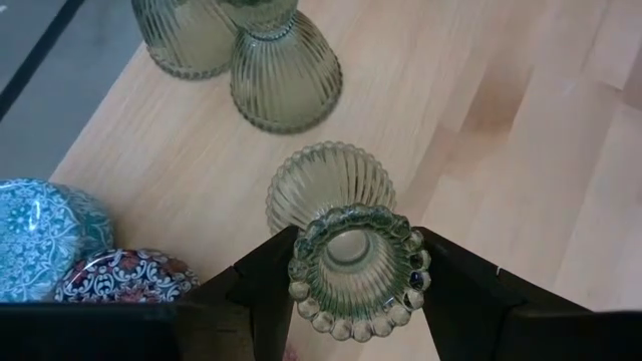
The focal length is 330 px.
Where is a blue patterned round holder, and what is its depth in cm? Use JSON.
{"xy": [54, 220], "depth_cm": 14.4}
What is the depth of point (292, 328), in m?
0.174
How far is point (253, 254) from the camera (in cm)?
8.1
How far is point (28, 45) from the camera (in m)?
1.346
